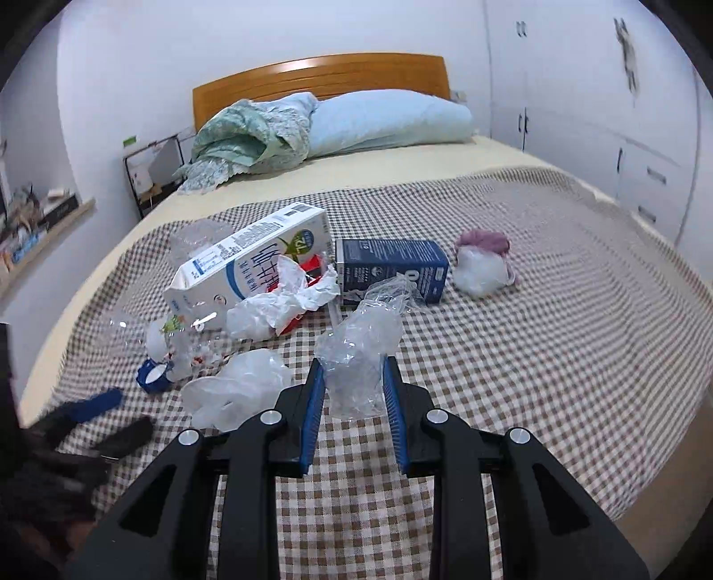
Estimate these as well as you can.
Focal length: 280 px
[request] How far away from the viewer does point (391, 64) sit (millimeters)? Number only.
[reply] 1267
[request] So which is further, point (198, 106) or point (243, 114)?
[reply] point (198, 106)
[request] What is the depth value of point (432, 271) (millimeters)? Number only.
[reply] 293
[request] Point (552, 388) — depth (millimeters)? Number only.
[reply] 198
